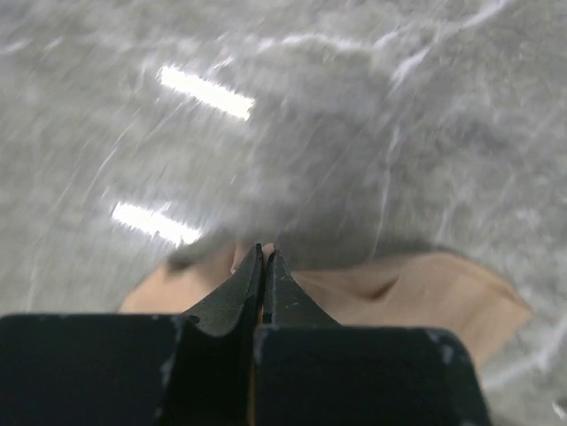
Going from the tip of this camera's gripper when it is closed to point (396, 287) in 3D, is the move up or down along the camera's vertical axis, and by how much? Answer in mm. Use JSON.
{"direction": "down", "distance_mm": 20}

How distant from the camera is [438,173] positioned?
0.171 meters

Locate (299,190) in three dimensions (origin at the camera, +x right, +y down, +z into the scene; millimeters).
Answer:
(9, -12, 172)

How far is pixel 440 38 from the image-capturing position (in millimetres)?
155

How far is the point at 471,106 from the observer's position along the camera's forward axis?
0.163 metres

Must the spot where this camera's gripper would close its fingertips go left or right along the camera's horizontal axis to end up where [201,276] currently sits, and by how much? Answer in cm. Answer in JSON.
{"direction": "left", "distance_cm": 3.5}

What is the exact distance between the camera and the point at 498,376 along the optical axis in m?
0.202

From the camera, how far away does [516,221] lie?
0.178m

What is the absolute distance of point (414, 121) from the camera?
6.48 inches

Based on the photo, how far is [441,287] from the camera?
0.598 ft

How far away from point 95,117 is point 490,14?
18.7cm

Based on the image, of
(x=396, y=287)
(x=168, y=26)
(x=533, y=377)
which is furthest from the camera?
(x=533, y=377)

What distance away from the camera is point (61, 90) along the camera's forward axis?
159mm

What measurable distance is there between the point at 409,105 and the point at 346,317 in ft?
0.365

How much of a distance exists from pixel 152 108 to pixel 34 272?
10.9 centimetres

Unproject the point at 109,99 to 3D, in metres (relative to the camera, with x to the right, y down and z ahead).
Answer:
(-0.081, -0.054, 0.161)

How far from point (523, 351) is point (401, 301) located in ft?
0.274

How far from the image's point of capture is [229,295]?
3.64 inches

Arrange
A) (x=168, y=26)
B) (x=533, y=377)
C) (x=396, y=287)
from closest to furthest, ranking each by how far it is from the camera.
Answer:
(x=168, y=26) → (x=396, y=287) → (x=533, y=377)

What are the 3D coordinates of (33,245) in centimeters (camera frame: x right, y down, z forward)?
(-13.0, 1.6, 17.9)

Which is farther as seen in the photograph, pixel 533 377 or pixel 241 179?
pixel 533 377

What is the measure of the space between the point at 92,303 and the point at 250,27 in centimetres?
16.3

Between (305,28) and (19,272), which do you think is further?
(19,272)

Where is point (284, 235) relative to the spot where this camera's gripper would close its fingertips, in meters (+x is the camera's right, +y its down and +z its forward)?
(0.007, -0.007, 0.029)

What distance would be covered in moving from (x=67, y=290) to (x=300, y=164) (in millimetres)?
142

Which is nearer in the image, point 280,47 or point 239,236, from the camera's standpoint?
point 280,47

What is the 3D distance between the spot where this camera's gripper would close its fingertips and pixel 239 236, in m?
0.034
